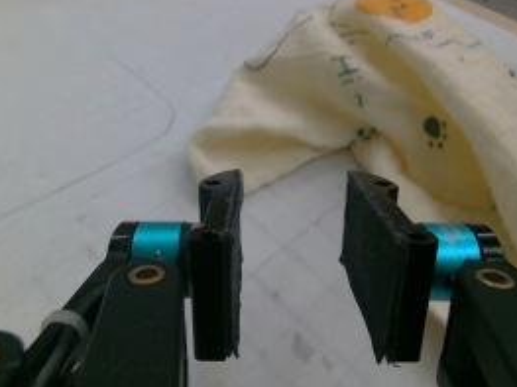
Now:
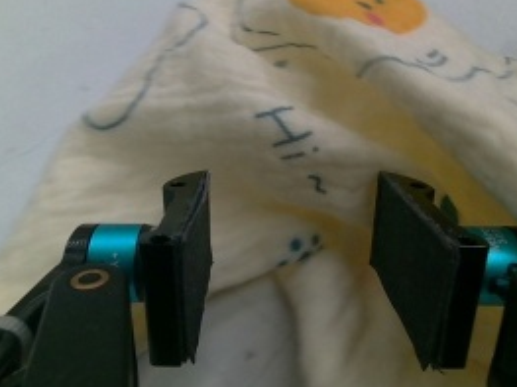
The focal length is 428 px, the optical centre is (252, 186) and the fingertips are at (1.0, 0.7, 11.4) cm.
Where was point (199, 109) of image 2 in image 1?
[304, 57]
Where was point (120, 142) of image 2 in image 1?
[263, 78]
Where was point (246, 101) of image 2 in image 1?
[327, 51]
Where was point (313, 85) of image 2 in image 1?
[367, 52]
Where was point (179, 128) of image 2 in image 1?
[293, 68]
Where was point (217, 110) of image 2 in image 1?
[312, 57]
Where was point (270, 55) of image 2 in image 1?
[345, 38]
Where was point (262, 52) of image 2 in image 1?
[341, 36]
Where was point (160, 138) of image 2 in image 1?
[283, 75]
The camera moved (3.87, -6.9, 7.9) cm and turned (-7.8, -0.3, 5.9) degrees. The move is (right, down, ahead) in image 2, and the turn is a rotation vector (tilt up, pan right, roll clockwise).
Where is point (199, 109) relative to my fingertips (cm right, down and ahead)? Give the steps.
In image 1: (304, 57)
Lens distortion: small
With the camera's turn undone = (304, 57) rotated by (7.8, 0.3, -5.9) degrees = (292, -15)
Disparity in y = -15 - 109 = -124 px
Pixels from centre = -15 - 186 = -201 px
Depth = (focal length * move down - pixels from centre * move ahead) / disparity = (428 * (-6.9) - (-201) * 7.9) / (-124) = (-2953.2 - (-1587.9)) / (-124) = -1365.3 / (-124) = 11.0 cm
Right of the camera = (x - centre x) * depth / focal length = (199 - 252) * 11.0 / 428 = -1.4 cm
Down from the camera = (y - centre y) * depth / focal length = (109 - 186) * 11.0 / 428 = -2.0 cm
From the fingertips = (right, down, depth) - fingertips = (-1.4, -2.0, 11.0) - (1.0, 0.7, 11.4) = (-2.4, -2.7, -0.4) cm
Between the fingers? no
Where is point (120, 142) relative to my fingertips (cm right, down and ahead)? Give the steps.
In image 1: (263, 78)
Lens distortion: small
With the camera's turn undone = (263, 78) rotated by (7.8, 0.3, -5.9) degrees = (251, 13)
Disparity in x = 251 - 120 = 131 px
Pixels from centre = 251 - 252 = -1 px
Depth = (focal length * move right - pixels from centre * move ahead) / disparity = (428 * 3.87 - (-1) * 7.9) / 131 = (1656.36 - (-7.9)) / 131 = 1664.26 / 131 = 12.7 cm
Right of the camera = (x - centre x) * depth / focal length = (120 - 252) * 12.7 / 428 = -3.9 cm
Down from the camera = (y - centre y) * depth / focal length = (142 - 186) * 12.7 / 428 = -1.3 cm
From the fingertips = (right, down, depth) - fingertips = (-3.9, -1.3, 12.7) - (1.0, 0.7, 11.4) = (-4.9, -2.0, 1.3) cm
Between the fingers? no
